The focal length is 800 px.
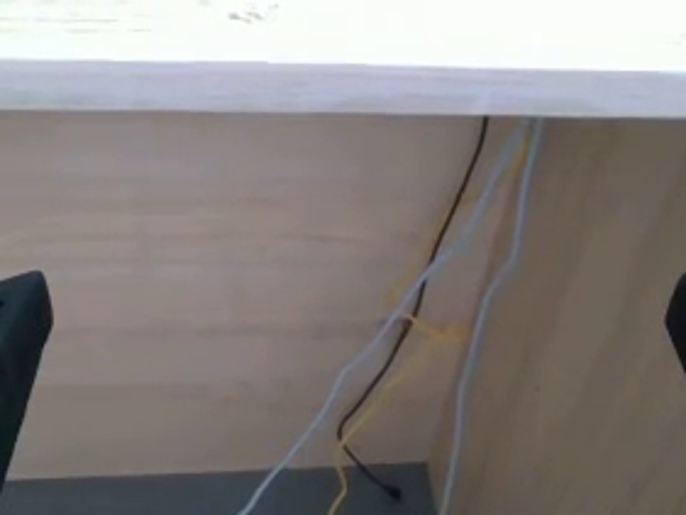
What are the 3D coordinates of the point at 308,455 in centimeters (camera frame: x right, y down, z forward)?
(-5.4, 30.5, 120.4)

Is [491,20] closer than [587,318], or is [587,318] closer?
[491,20]

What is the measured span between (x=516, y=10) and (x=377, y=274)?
28.56 inches

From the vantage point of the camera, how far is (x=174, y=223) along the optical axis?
88.8cm

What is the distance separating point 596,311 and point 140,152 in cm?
47.2

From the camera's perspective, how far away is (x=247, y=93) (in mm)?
226

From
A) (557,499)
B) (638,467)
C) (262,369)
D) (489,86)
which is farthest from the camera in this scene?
(262,369)

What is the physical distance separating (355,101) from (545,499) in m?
0.698

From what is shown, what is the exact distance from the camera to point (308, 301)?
993 mm

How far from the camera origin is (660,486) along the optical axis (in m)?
0.625

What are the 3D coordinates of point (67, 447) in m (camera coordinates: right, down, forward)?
(-0.402, 0.278, 1.127)

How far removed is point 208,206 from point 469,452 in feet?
1.565

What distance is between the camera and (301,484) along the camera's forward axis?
1192 millimetres

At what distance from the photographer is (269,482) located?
3.904ft

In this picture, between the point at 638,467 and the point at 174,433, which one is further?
the point at 174,433

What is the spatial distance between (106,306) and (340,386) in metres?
0.343

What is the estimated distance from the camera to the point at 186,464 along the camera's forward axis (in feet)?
3.892

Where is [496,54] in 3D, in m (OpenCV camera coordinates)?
(0.044, -0.058, 0.240)

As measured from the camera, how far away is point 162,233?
896 millimetres

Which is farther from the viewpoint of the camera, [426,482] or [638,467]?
[426,482]

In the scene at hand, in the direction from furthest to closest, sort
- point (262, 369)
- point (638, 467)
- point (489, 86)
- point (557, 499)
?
point (262, 369), point (557, 499), point (638, 467), point (489, 86)

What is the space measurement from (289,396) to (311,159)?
389mm

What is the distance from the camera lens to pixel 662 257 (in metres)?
0.630
